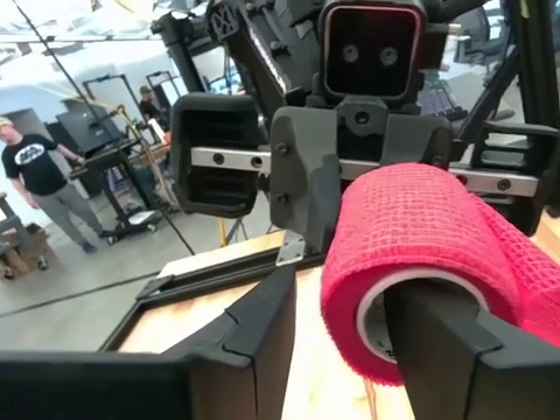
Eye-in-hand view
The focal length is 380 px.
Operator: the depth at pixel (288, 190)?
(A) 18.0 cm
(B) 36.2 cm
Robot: A
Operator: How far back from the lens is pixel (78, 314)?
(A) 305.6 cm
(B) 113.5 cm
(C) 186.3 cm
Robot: A
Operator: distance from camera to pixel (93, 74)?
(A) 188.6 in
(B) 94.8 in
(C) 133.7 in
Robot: A
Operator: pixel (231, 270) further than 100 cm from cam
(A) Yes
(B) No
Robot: B
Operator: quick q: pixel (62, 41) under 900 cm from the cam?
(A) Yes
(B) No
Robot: A
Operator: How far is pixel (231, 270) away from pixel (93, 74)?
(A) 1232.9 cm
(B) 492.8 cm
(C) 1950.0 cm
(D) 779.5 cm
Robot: B
